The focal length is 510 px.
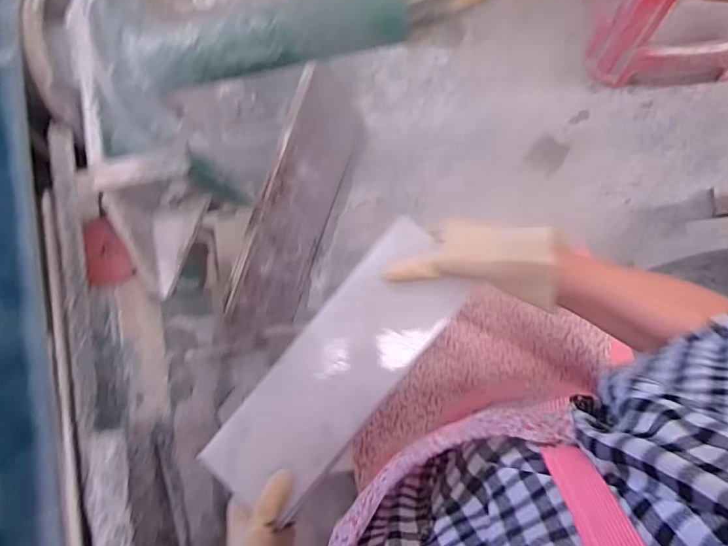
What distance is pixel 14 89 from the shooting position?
0.697 metres

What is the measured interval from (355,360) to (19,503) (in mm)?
471

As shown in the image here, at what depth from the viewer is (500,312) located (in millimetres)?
671

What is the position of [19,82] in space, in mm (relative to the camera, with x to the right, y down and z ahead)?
(-440, -245, 694)

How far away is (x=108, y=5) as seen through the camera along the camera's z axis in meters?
0.760

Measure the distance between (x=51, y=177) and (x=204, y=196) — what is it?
0.194 meters

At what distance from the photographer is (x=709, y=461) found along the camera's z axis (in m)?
0.192

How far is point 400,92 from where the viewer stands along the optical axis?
1387mm

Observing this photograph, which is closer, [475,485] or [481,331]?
[475,485]

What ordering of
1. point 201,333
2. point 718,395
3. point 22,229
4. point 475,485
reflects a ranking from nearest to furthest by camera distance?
point 718,395 → point 475,485 → point 22,229 → point 201,333

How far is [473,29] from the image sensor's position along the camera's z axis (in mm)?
1346

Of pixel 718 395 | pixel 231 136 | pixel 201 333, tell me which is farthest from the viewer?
pixel 231 136

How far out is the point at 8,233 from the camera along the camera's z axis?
671mm

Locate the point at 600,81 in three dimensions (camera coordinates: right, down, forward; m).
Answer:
(0.590, -0.474, 1.225)

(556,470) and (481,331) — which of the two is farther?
(481,331)

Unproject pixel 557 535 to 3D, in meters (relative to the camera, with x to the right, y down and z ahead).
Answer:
(0.087, 0.116, 0.219)

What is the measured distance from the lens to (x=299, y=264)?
1.295m

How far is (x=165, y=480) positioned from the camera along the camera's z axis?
754mm

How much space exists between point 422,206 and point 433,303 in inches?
35.88

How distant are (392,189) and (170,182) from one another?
77.5 cm

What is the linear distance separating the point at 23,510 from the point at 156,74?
59.0 centimetres

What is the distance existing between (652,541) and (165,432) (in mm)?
720
